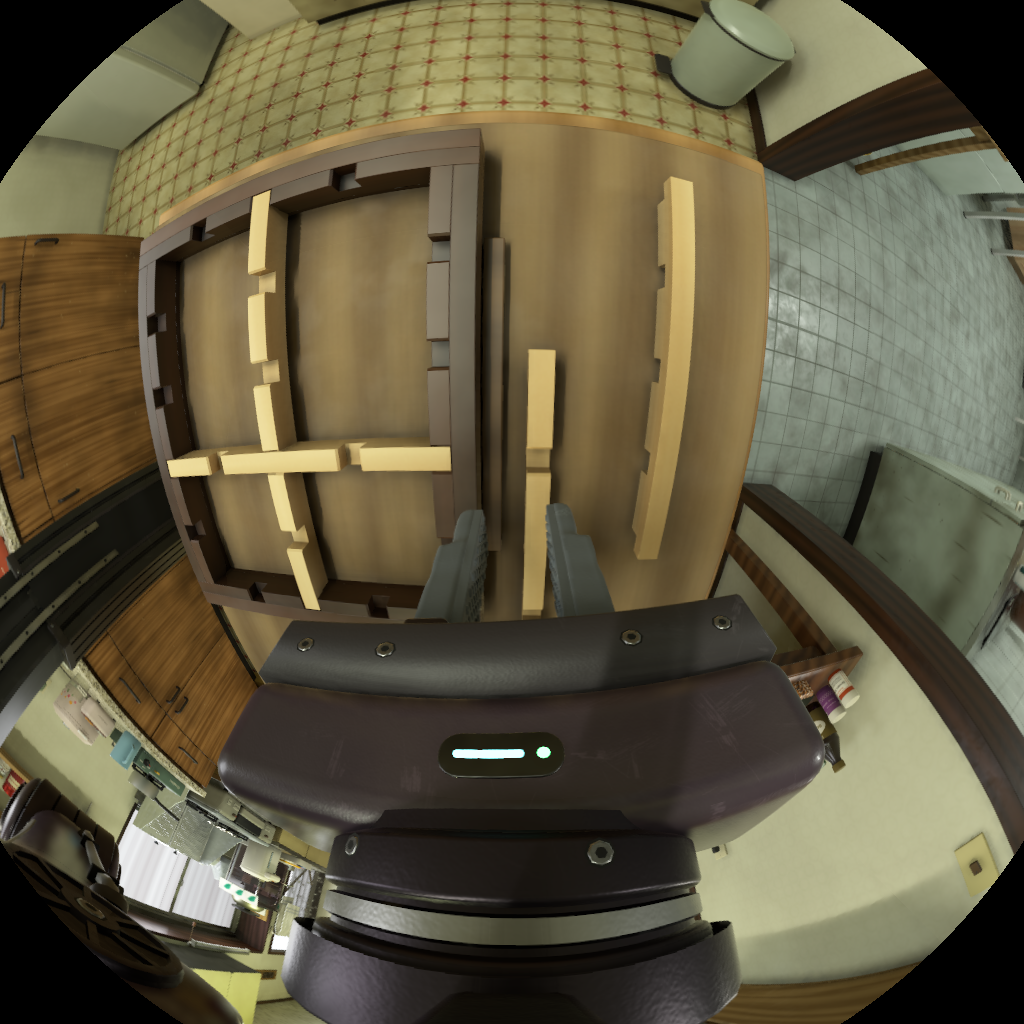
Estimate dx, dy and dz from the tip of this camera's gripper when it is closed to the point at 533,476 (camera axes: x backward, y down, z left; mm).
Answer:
(-16, -24, -9)

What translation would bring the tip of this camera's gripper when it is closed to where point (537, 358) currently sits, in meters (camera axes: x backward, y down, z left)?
(0.009, -0.075, -0.010)

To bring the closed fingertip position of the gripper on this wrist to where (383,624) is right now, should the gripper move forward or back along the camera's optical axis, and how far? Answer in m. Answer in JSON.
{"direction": "back", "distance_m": 0.086}

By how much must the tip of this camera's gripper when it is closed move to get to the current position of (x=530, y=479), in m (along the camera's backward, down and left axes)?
(-0.017, -0.022, -0.007)

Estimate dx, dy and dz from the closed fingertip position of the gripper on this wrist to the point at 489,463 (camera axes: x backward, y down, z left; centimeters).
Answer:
(-2.6, -3.2, 1.4)

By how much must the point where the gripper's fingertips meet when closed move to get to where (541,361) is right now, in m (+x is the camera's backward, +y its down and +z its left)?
(0.008, -0.074, -0.011)

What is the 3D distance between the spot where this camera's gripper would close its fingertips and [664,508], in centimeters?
8.4

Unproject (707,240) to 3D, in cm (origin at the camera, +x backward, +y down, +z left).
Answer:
(-13.9, -14.6, -10.5)

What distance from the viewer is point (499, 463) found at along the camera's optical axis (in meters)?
0.190

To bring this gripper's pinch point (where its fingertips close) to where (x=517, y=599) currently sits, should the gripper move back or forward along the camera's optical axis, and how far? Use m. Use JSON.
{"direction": "forward", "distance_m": 0.075}

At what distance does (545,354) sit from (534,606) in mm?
142

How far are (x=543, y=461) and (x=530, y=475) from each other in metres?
0.013

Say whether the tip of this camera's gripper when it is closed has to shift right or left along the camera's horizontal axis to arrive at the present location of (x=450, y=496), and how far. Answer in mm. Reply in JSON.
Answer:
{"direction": "left", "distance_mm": 32}

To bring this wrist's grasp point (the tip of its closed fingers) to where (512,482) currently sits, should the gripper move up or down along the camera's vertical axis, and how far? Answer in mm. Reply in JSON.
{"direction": "up", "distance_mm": 23}

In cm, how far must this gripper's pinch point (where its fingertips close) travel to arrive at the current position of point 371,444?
8.5

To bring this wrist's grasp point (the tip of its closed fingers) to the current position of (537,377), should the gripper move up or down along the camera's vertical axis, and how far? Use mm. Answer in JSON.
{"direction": "up", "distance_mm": 67}

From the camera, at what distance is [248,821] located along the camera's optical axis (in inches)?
43.34

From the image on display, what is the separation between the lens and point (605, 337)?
0.167 m

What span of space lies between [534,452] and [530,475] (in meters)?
0.014

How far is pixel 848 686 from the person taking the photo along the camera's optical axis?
0.427 meters
